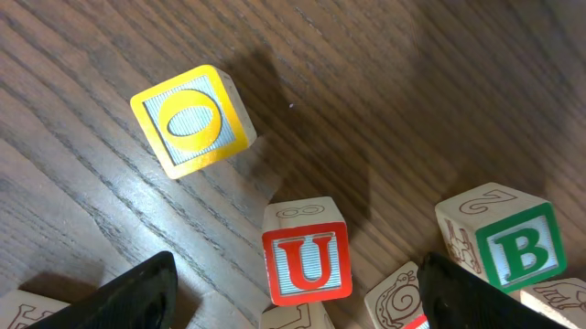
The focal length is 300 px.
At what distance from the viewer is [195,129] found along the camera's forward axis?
0.10m

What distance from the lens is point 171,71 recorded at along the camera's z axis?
120 millimetres

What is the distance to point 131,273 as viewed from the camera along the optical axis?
0.260ft

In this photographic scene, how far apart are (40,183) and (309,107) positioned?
12.0 cm

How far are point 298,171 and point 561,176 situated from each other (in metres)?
0.12

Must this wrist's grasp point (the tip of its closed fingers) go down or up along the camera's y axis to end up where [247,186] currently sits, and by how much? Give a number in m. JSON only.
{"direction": "up", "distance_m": 0.024}

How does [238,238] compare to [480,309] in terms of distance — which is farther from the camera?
[238,238]

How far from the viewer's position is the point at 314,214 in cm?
11.3

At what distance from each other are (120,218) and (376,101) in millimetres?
123

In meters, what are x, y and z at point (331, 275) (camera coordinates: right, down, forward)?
(0.013, 0.039, 0.105)

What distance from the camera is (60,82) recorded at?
12.0 centimetres

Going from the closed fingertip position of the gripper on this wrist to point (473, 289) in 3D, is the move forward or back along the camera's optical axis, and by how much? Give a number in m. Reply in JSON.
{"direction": "back", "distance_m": 0.027}

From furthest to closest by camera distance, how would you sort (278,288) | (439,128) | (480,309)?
(439,128), (278,288), (480,309)

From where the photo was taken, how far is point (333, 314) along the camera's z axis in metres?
0.14

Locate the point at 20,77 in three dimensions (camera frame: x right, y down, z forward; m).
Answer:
(-0.111, -0.035, 0.119)

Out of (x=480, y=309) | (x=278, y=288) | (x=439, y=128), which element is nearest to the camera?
(x=480, y=309)

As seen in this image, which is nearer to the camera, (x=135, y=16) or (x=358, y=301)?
(x=135, y=16)

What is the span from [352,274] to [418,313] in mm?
35

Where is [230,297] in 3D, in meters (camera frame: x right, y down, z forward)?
(-0.031, 0.063, 0.141)

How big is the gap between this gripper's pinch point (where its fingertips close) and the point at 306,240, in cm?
1.2

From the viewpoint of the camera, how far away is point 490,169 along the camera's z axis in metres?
0.13

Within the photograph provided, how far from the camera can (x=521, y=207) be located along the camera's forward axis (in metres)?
0.11

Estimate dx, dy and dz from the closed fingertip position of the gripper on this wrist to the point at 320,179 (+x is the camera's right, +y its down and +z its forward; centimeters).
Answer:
(1.2, -2.7, 3.6)

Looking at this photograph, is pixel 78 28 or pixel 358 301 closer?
pixel 78 28

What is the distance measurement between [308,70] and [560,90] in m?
0.11

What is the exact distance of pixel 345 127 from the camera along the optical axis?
128 mm

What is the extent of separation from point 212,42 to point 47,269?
0.13 meters
